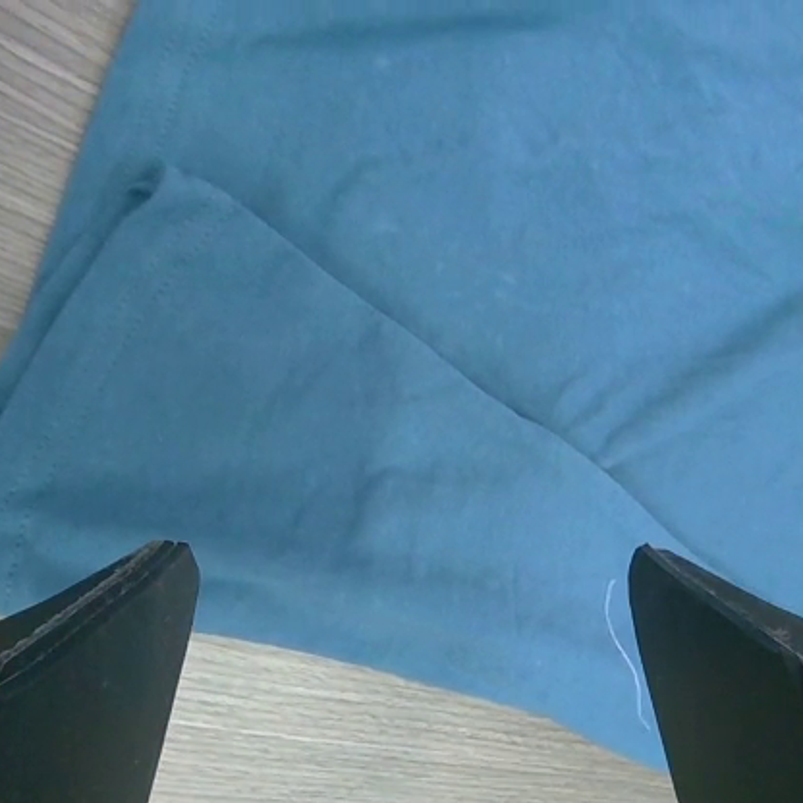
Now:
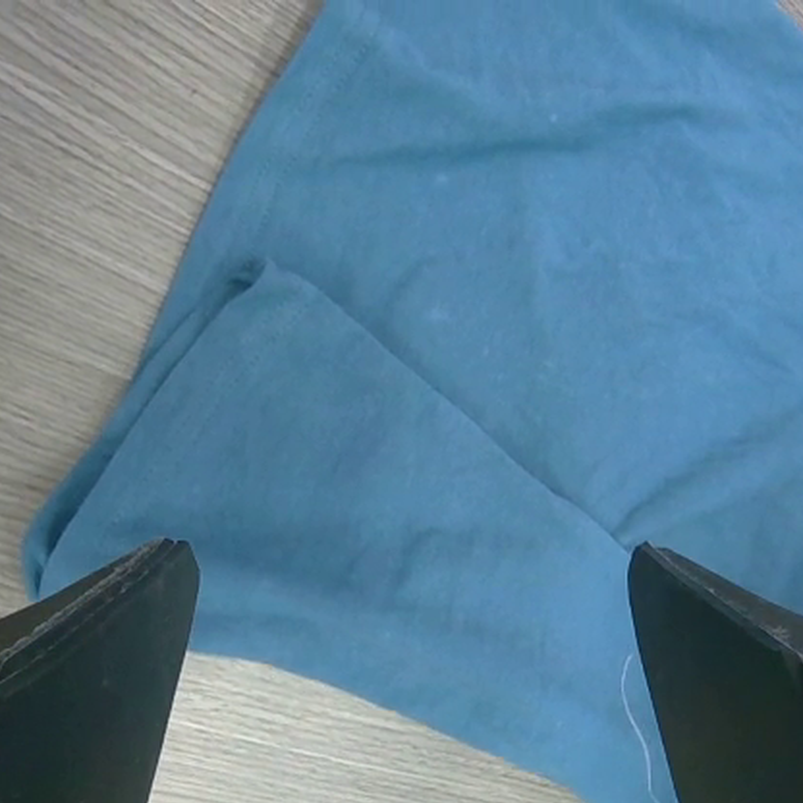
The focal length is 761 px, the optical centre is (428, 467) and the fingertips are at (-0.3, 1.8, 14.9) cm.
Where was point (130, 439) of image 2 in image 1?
[21, 391]
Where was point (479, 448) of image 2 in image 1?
[435, 374]
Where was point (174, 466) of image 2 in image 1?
[79, 419]
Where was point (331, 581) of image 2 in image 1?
[275, 539]
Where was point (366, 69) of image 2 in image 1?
out of view
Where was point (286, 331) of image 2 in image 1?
[199, 251]
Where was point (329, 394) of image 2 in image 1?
[256, 323]
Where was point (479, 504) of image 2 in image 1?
[439, 436]
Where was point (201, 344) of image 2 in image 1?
[97, 271]
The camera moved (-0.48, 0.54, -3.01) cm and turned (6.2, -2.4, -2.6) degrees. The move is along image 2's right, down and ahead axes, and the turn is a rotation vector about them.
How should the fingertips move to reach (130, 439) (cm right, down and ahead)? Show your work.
Same point in image 1: (21, 391)
Lens distortion: small
Without the rotation = (21, 391) rotated by (-6.2, 2.4, 2.6) degrees = (65, 457)
Parallax in x = 65 - 130 = -65 px
Pixels from centre = 65 - 428 = -363 px
Depth = (focal length * move right - pixels from centre * move ahead) / parallax = (761 * (-0.48) - (-363) * (-3.01)) / (-65) = (-365.28 - 1092.63) / (-65) = -1457.91 / (-65) = 22.4 cm
Right of the camera = (x - centre x) * depth / focal length = (130 - 428) * 22.4 / 761 = -8.8 cm
Down from the camera = (y - centre y) * depth / focal length = (439 - 467) * 22.4 / 761 = -0.8 cm
From the fingertips = (right, down, depth) - fingertips = (-8.8, -0.8, 22.4) - (-0.3, 1.8, 14.9) = (-8.5, -2.6, 7.5) cm
Would the fingertips close on that exact spot? no
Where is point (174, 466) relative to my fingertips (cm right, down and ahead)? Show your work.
Same point in image 1: (79, 419)
Lens distortion: small
Without the rotation = (79, 419) rotated by (-6.2, 2.4, 2.6) degrees = (118, 487)
Parallax in x = 118 - 174 = -56 px
Pixels from centre = 118 - 428 = -310 px
Depth = (focal length * move right - pixels from centre * move ahead) / parallax = (761 * (-0.48) - (-310) * (-3.01)) / (-56) = (-365.28 - 933.1) / (-56) = -1298.38 / (-56) = 23.2 cm
Right of the camera = (x - centre x) * depth / focal length = (174 - 428) * 23.2 / 761 = -7.7 cm
Down from the camera = (y - centre y) * depth / focal length = (466 - 467) * 23.2 / 761 = 0.0 cm
From the fingertips = (right, down, depth) - fingertips = (-7.7, 0.0, 23.2) - (-0.3, 1.8, 14.9) = (-7.4, -1.8, 8.3) cm
Would the fingertips close on that exact spot? no
